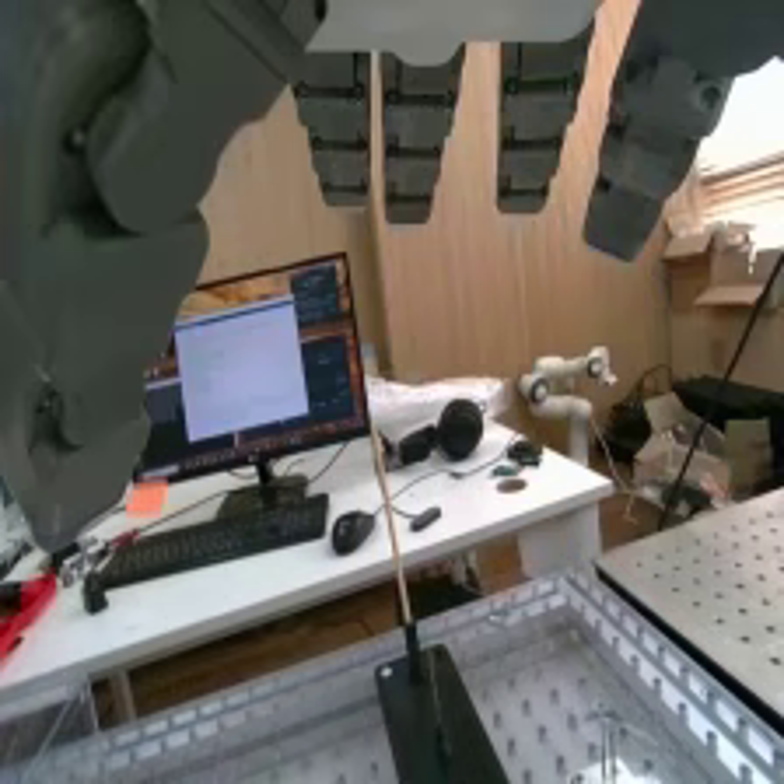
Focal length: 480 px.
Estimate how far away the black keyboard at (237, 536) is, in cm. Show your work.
Actual size ≈ 43.3 cm
Endpoints: (106, 567), (328, 515)
Apparent size = √((328 − 106)² + (567 − 515)²) = 228 px
Distance = focal length × actual size / apparent size = 480 × 43.3 / 228 = 91.2 cm
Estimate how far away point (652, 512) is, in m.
2.346
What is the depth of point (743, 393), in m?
2.176
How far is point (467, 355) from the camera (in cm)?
267.8
